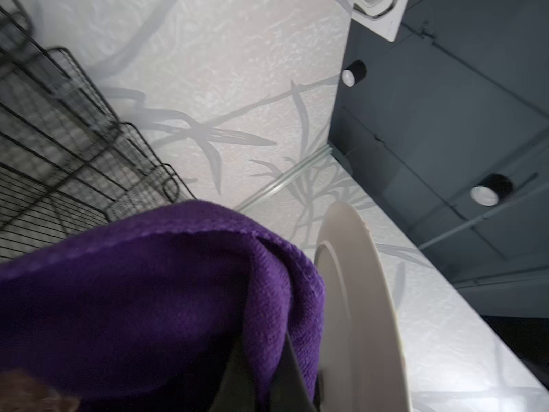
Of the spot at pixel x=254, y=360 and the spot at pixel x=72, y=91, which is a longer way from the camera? the spot at pixel x=72, y=91
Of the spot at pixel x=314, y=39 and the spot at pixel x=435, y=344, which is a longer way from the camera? the spot at pixel x=435, y=344
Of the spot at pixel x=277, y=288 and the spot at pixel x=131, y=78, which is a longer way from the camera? the spot at pixel x=131, y=78
